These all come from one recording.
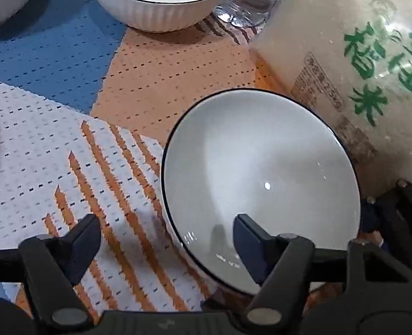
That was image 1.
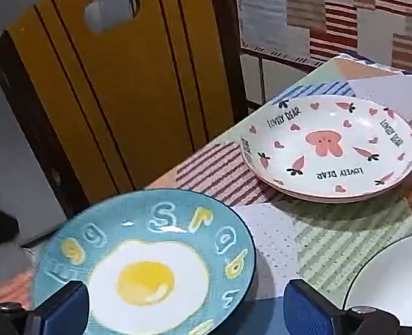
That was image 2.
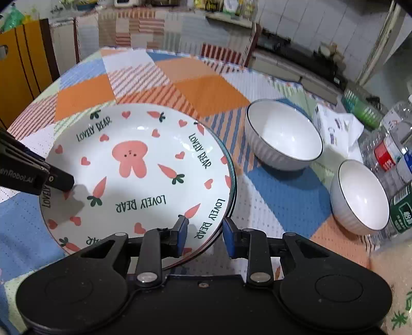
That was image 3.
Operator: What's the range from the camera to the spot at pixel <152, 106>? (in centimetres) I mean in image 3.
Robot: Around 22.8 centimetres
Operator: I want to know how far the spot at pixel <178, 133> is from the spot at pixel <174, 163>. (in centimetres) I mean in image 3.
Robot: Around 4.2 centimetres
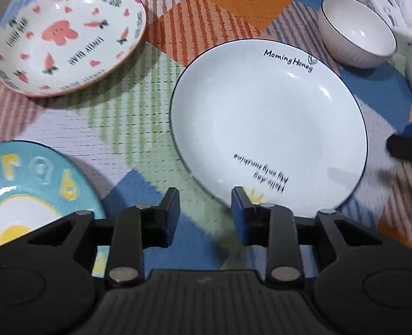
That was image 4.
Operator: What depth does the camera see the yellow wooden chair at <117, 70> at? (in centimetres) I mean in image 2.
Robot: Around 66.4 centimetres
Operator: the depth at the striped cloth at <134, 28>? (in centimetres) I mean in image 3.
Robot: Around 89.7 centimetres
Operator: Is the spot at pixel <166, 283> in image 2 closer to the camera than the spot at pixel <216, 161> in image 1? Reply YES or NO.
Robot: NO
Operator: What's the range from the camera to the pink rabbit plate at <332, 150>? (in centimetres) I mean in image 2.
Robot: Around 50.0 centimetres
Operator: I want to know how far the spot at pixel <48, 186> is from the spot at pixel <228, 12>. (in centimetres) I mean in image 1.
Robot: Around 21.8 centimetres
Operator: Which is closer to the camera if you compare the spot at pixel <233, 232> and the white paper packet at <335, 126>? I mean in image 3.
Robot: The spot at pixel <233, 232>
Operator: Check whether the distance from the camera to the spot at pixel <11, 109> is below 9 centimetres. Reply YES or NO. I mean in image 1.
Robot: NO
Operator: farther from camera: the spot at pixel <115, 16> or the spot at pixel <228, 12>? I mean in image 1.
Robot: The spot at pixel <228, 12>
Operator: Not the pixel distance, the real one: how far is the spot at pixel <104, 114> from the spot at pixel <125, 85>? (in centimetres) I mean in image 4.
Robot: Around 4.1 centimetres
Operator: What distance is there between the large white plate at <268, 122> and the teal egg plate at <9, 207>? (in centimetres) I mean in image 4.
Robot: Around 25.8 centimetres
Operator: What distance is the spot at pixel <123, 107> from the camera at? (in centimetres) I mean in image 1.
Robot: Around 22.6 centimetres
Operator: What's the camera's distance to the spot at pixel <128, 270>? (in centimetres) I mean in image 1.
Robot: Around 18.2 centimetres
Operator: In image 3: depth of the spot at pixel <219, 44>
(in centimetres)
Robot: Around 94.2 centimetres
